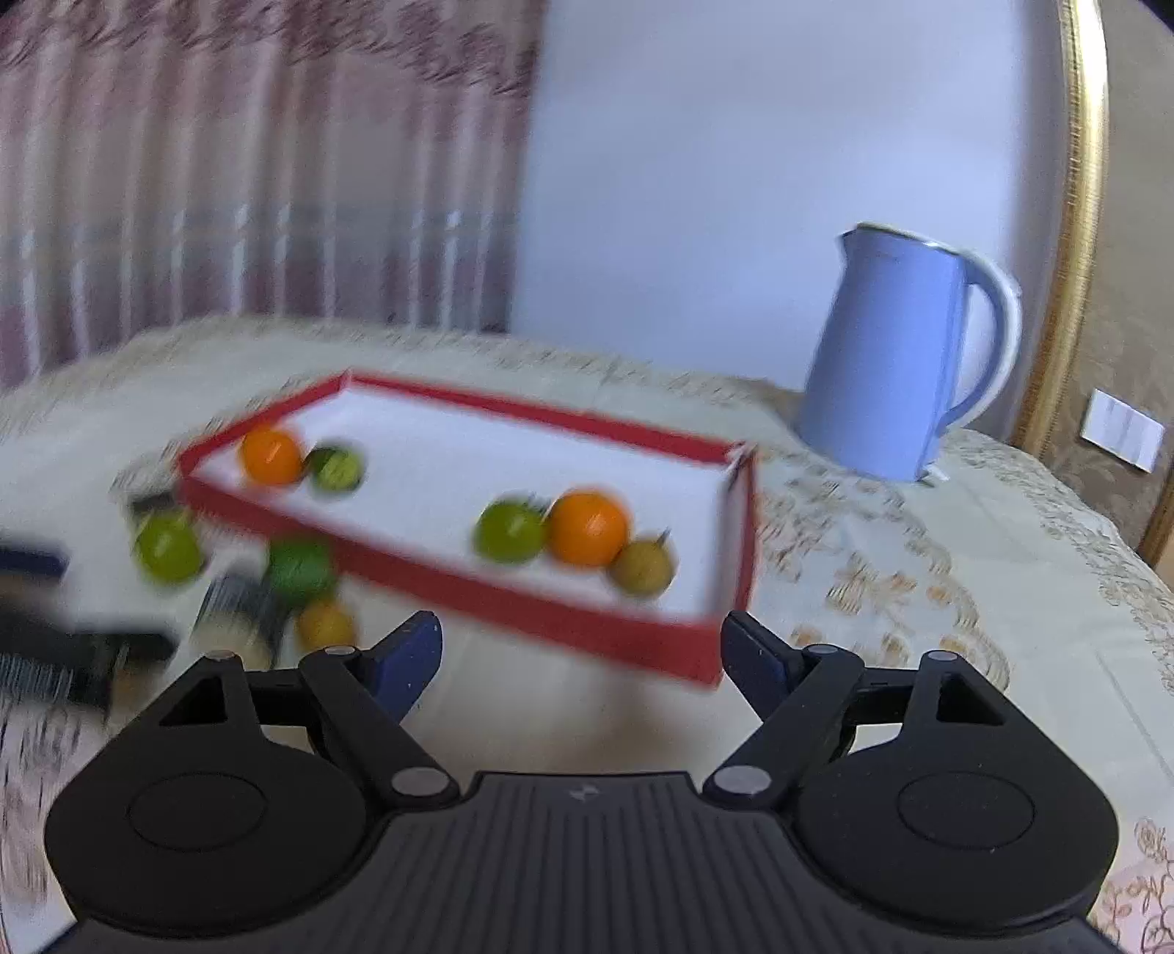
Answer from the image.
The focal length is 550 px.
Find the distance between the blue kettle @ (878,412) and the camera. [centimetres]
42.8 cm.
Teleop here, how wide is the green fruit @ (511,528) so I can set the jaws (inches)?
1.4 in.
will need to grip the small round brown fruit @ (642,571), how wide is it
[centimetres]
3.0 cm.
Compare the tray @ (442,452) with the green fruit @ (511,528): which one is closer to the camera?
The green fruit.
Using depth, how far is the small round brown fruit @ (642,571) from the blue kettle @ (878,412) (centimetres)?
31.4 cm.
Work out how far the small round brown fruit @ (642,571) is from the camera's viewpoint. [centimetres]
24.4 cm.
